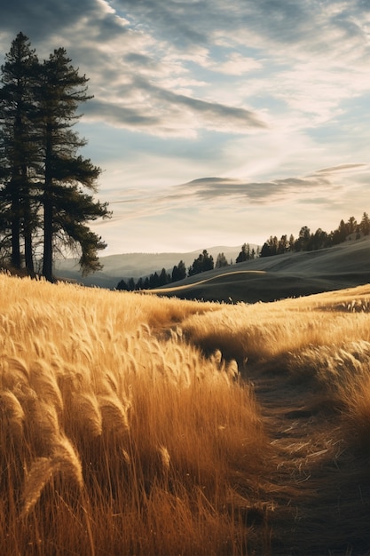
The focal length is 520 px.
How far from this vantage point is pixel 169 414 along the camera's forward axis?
4.13 metres

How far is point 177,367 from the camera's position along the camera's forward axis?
4.83 m

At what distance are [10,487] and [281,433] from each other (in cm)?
325

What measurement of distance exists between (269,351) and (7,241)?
27.0 meters

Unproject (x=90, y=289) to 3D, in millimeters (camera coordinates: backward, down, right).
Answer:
(-18719, 431, -3388)

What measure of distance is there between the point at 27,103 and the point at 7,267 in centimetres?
1064

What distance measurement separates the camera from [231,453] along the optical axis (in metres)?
3.87

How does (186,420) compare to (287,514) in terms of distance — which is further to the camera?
(186,420)

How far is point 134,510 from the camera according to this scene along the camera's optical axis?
108 inches

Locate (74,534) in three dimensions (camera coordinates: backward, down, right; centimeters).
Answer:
(-257, 126, -54)

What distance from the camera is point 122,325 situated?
438 inches

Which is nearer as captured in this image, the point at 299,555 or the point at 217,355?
the point at 299,555

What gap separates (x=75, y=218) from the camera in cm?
3266

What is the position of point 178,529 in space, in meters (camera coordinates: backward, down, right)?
(-2.72, 1.32, -0.03)

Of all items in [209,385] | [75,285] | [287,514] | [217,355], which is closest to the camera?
[287,514]

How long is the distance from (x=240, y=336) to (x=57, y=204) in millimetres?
23631

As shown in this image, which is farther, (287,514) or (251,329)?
(251,329)

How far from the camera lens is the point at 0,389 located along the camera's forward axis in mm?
4012

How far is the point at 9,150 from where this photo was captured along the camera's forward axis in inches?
1243

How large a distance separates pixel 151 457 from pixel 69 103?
108 feet

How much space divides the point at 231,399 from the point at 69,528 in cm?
260

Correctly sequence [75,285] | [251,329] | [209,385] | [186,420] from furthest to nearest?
[75,285]
[251,329]
[209,385]
[186,420]

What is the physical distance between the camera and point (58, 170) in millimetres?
32250
